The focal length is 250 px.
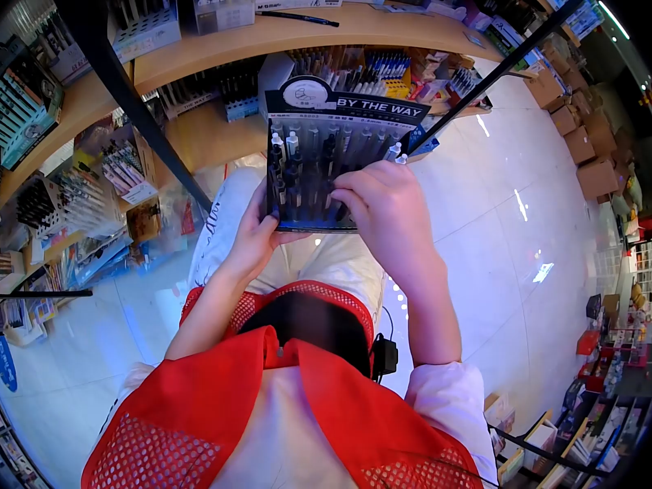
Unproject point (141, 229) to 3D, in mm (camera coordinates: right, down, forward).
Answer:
(-764, -65, 841)

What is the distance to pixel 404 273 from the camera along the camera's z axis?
0.211m

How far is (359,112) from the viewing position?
0.224 meters

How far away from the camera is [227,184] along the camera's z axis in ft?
1.716

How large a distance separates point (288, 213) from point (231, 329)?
0.222m

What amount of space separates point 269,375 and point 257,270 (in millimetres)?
143

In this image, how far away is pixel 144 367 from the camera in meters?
0.239

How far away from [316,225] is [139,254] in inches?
35.66

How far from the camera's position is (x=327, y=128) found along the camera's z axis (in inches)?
9.87

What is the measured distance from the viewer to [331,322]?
417 millimetres

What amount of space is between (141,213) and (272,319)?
0.843 meters

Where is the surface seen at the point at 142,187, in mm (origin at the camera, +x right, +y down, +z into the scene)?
(-393, -125, 426)

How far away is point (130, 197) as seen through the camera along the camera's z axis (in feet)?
1.413

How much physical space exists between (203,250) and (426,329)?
434 millimetres

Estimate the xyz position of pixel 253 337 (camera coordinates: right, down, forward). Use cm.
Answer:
(-8.0, 10.5, 26.1)

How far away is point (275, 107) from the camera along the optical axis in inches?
8.36

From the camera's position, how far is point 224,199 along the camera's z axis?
500 millimetres

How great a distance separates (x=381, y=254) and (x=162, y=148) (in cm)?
40.4
